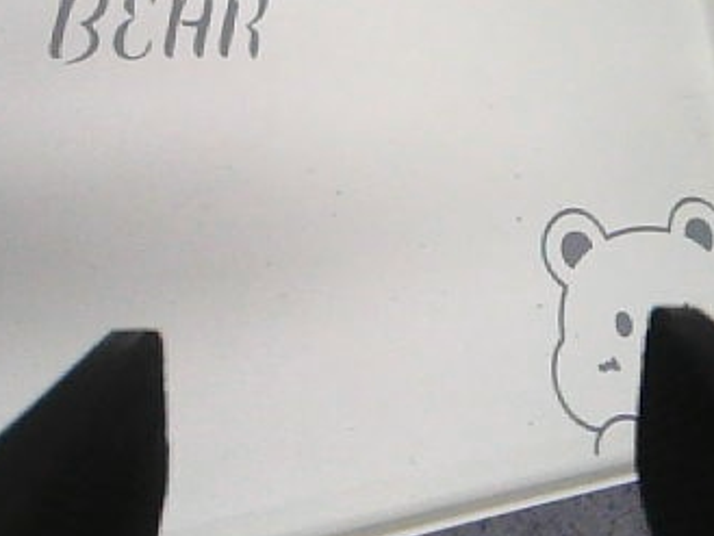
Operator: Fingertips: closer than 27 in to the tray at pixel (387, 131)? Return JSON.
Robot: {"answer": true}
